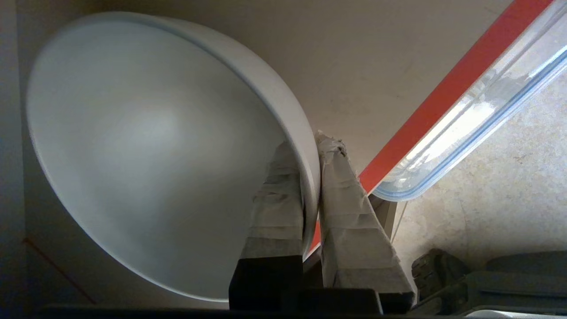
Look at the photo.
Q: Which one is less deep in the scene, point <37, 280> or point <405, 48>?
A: point <405, 48>
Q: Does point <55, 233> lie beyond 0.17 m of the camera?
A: Yes
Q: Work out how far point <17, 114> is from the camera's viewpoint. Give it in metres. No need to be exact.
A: 0.25
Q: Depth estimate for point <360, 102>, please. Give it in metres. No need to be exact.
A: 0.12
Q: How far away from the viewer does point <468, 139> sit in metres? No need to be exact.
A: 0.28
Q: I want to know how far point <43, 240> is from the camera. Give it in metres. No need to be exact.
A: 0.33
